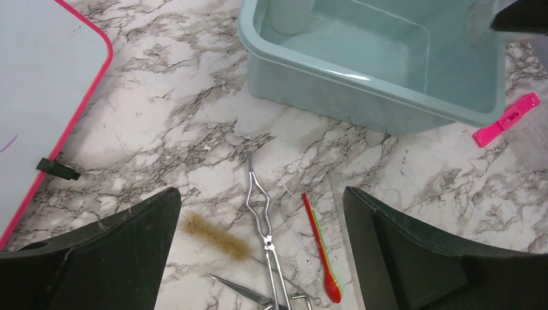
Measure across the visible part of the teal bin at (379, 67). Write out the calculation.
True size ≈ 28.5 cm
Edge pixels: (247, 67), (504, 67)
Size in the image = 504 - 247 = 257 px
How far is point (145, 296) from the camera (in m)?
0.108
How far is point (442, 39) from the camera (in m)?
0.397
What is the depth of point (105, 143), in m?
0.336
